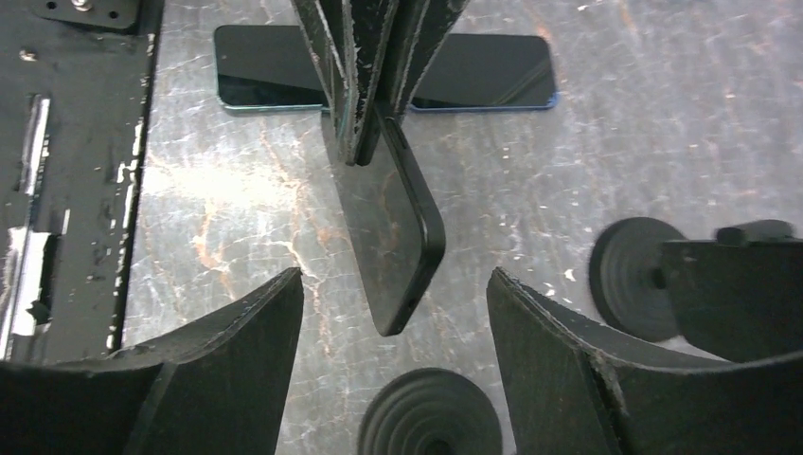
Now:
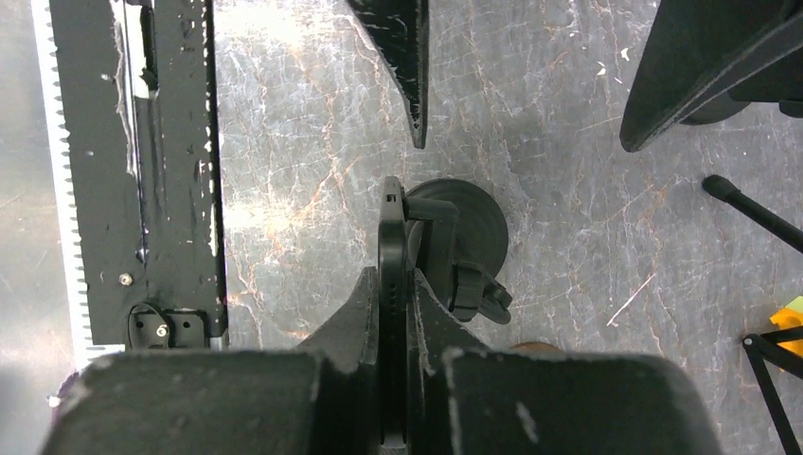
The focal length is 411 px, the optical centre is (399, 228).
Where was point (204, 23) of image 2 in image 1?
[122, 249]
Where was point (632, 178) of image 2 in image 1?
hidden
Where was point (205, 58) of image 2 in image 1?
[116, 287]
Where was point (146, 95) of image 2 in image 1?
[30, 331]
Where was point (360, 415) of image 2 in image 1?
on the gripper
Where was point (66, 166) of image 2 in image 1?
out of view
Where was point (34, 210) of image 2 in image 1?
out of view
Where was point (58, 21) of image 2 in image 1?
out of view
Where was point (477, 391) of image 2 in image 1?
on the gripper
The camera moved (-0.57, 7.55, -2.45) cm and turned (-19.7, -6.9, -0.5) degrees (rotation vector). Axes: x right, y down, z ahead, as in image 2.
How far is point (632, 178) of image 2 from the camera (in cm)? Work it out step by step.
Match in image 1: hidden, so can't triangulate
Depth ≈ 38.1 cm
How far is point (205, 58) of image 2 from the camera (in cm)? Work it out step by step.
Match in image 1: (116, 287)
Lens distortion: small
Without the rotation = (116, 287) rotated by (19.7, 6.9, 0.5) degrees = (181, 143)
Disparity in y = 143 - 58 = 85 px
Pixels from centre = 143 - 228 = -85 px
Depth = (focal length × move down - pixels from centre × move ahead) / disparity = (411 × 7.55 - (-85) × (-2.45)) / 85 = (3103.05 - 208.25) / 85 = 2894.8 / 85 = 34.1 cm
